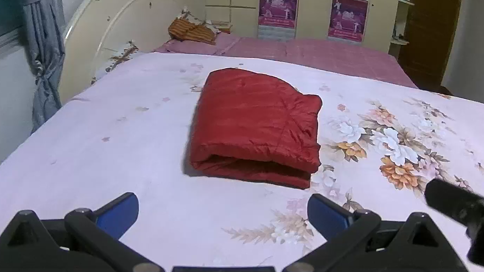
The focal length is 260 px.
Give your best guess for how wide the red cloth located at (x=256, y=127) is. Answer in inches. About 8.8 inches.
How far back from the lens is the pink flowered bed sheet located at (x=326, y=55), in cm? About 175.2 centimetres.
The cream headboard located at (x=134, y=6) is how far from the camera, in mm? About 1302 millimetres.
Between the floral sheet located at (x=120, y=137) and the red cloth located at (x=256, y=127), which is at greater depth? The floral sheet.
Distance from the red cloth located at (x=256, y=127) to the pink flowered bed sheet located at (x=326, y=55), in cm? About 159.5 centimetres.
